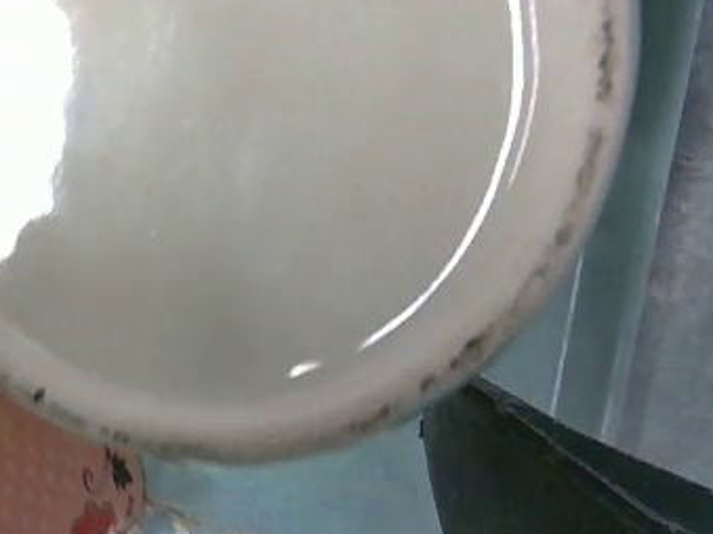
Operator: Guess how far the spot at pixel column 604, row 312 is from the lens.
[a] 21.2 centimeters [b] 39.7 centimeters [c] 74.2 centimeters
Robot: [a]
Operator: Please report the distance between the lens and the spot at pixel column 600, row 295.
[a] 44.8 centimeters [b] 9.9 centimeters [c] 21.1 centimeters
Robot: [c]
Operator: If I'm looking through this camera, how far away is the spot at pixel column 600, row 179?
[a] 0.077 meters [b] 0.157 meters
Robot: [a]
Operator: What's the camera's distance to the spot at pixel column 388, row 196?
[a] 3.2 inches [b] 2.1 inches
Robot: [a]
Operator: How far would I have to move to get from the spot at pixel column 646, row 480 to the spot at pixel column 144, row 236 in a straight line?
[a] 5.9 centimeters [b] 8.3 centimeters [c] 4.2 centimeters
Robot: [a]
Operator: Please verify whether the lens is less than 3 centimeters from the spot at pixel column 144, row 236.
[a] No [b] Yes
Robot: [a]
